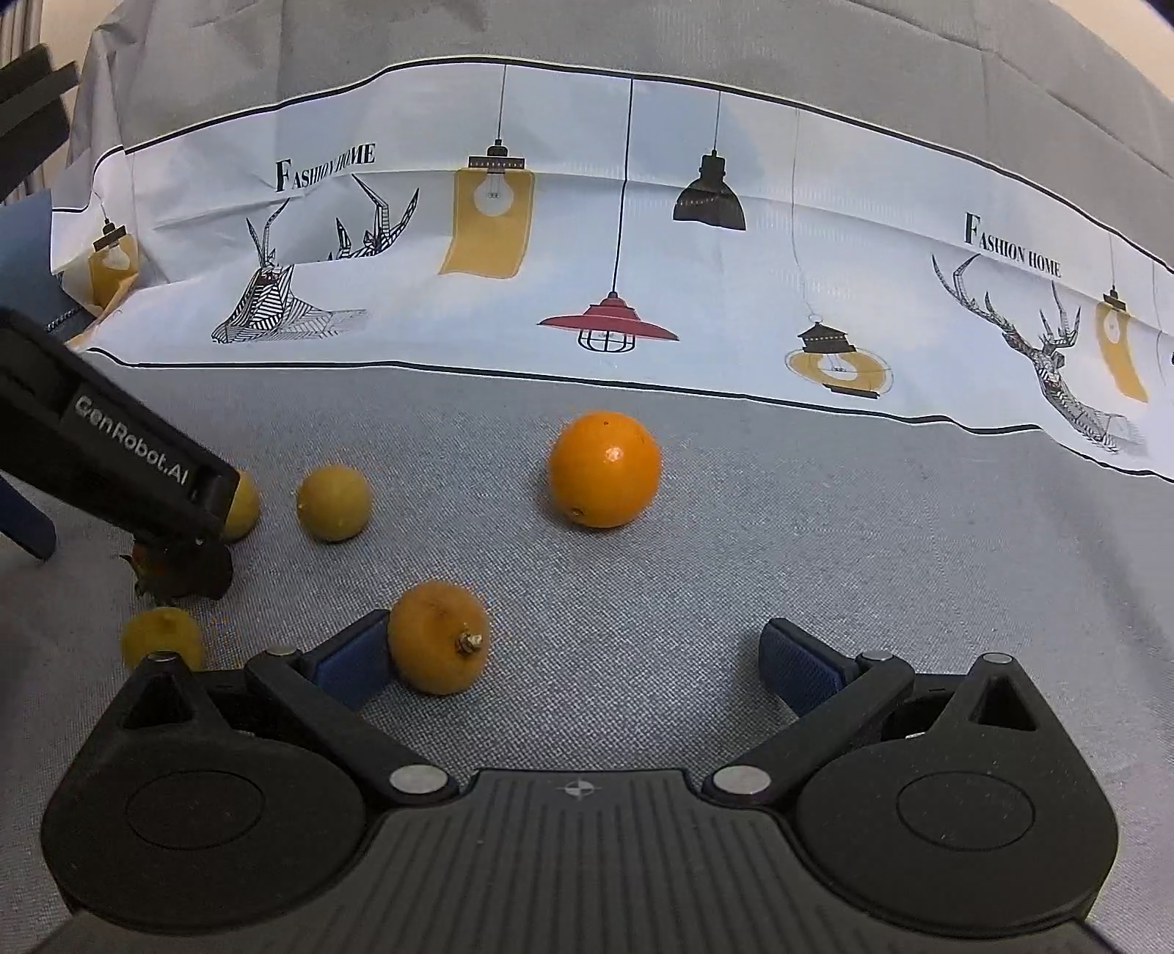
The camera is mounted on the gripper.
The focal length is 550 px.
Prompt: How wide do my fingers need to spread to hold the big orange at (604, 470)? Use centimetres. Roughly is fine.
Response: 4 cm.

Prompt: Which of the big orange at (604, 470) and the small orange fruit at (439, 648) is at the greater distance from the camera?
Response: The big orange.

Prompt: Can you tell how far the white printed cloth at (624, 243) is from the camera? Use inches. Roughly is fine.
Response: 15 in.

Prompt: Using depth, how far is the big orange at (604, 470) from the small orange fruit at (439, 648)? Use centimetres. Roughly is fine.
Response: 8 cm.

